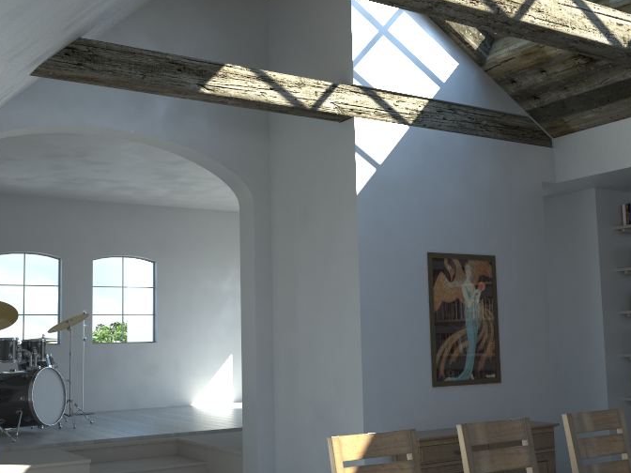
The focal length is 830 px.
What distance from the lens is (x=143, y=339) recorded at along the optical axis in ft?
39.4

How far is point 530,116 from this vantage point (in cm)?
741

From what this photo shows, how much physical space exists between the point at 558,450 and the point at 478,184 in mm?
2860

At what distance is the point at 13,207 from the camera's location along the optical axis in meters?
11.1

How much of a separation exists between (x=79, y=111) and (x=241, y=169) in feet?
4.77

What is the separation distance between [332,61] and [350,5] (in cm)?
45

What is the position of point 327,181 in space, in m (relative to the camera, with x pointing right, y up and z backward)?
(0.09, 0.43, -6.57)

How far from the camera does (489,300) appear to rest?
685 cm

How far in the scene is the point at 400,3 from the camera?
13.8 ft

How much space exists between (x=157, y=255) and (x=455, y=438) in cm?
707

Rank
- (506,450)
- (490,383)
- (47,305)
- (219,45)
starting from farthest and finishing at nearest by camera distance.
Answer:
(47,305) → (219,45) → (490,383) → (506,450)

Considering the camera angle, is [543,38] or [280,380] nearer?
[543,38]

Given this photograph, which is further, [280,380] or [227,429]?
[227,429]

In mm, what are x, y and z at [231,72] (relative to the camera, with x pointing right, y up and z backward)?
(-581, 1132, -5771)

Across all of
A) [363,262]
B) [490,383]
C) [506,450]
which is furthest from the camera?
[490,383]

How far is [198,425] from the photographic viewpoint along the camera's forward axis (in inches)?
360

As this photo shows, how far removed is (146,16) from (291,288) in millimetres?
2538

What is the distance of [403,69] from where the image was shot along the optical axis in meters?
6.63

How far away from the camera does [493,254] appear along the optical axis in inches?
274

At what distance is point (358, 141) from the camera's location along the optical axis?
6.30 m

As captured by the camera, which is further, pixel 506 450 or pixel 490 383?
pixel 490 383

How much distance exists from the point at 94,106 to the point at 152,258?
19.1 feet

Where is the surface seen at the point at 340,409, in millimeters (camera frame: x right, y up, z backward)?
(188, -1308, -6268)
